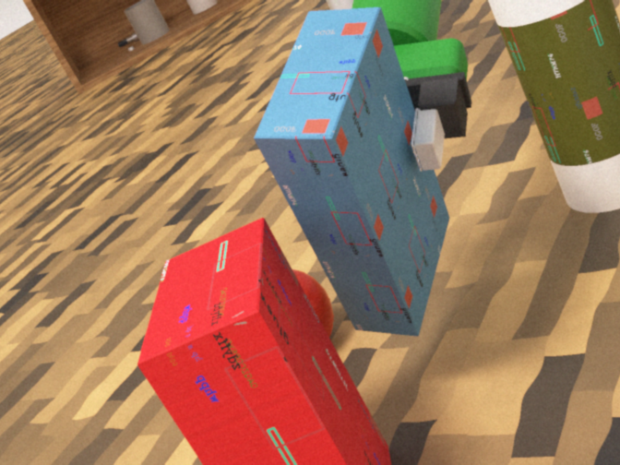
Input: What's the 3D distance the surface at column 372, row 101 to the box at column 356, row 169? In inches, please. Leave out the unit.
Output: 1.5
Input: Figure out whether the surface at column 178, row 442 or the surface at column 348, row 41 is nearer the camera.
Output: surface at column 348, row 41
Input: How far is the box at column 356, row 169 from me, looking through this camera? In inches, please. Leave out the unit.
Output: 16.9
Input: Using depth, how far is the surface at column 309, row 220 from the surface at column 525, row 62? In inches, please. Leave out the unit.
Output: 9.6
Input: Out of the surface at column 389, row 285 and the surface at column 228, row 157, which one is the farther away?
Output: surface at column 228, row 157
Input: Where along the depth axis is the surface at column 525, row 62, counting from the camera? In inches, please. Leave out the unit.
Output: 24.5
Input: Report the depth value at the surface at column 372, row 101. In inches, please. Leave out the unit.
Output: 17.5
